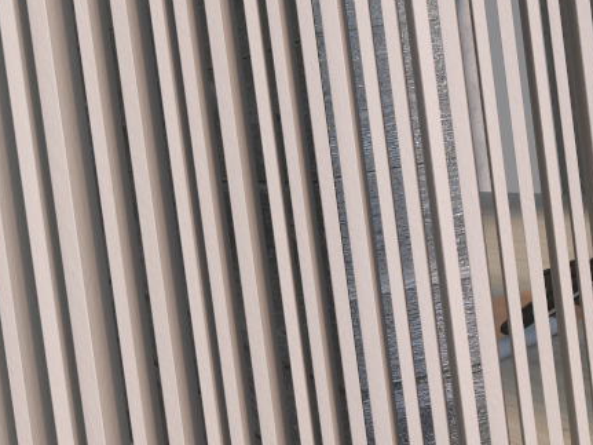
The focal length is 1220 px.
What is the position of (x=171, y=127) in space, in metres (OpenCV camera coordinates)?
(-0.11, -0.08, 1.04)

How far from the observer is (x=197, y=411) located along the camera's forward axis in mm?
1104

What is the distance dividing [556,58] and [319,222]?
61 centimetres

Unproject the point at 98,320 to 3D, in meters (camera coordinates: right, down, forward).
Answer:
(-0.17, 0.08, 1.05)

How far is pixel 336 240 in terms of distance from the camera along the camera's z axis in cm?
110

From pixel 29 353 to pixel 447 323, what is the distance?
0.39 metres

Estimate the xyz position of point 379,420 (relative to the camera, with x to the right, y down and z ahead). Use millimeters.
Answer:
(75, 180, 1120)

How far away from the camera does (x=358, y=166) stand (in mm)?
1104

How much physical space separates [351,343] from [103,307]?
223mm

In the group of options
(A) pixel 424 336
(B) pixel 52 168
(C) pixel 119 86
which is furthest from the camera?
(C) pixel 119 86

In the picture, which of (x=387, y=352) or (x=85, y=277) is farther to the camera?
(x=387, y=352)

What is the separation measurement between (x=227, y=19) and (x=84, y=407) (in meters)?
0.36

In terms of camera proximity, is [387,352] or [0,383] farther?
[387,352]

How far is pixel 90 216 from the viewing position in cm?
105

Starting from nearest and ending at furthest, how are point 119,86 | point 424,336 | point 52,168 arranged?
1. point 52,168
2. point 424,336
3. point 119,86

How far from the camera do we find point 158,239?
1.05 meters

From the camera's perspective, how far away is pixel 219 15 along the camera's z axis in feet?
3.45

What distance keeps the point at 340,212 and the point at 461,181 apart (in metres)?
0.52

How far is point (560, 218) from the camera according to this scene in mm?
1173

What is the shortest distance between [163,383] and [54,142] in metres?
0.22

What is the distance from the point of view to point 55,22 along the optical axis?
3.35ft

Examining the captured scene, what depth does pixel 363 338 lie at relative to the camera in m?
1.11
